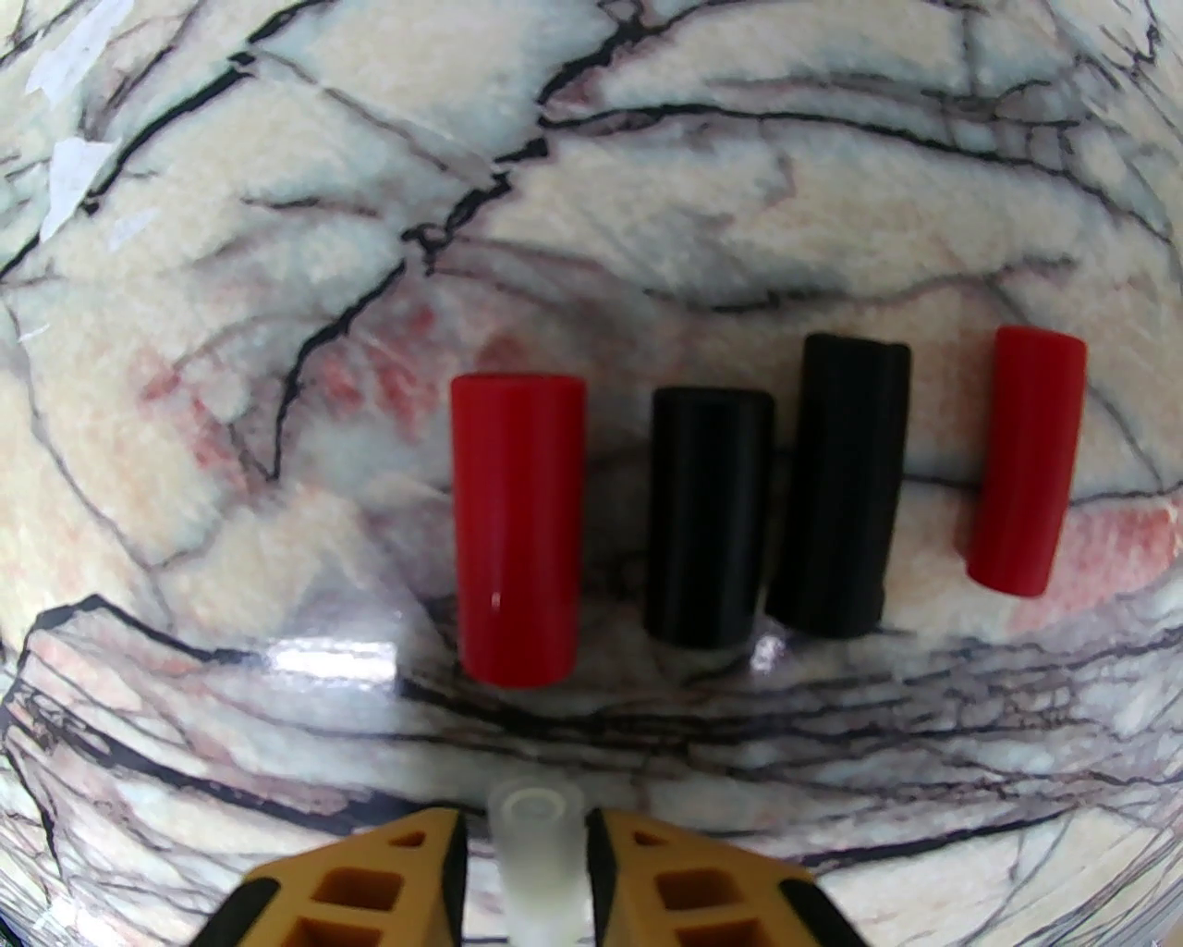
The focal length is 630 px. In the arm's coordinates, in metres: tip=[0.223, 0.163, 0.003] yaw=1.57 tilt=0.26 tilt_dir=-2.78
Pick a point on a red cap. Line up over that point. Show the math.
Red cap: pixel (515, 425)
Spot straight below the gripper: (550, 773)
Offset right in the picture ~ -0.003 m
Offset up in the picture ~ 0.059 m
Picture right, in the arm's axes = (cos(yaw), sin(yaw)) = (cos(1.57), sin(1.57)) = (0.001, 1.000)
Picture up, in the arm's axes = (-sin(yaw), cos(yaw)) = (-1.000, 0.001)
Move = offset right * picture right + offset up * picture up = -0.003 * (0.001, 1.000) + 0.059 * (-1.000, 0.001) = (-0.059, -0.003) m
Goal = tip + move = (0.223, 0.163) + (-0.059, -0.003) = (0.164, 0.160) m
Distance to move = sqrt((-0.059)**2 + (-0.003)**2) = 0.059 m
Already lined up (within 0.02 m)? 0.059 >= 0.02, so no
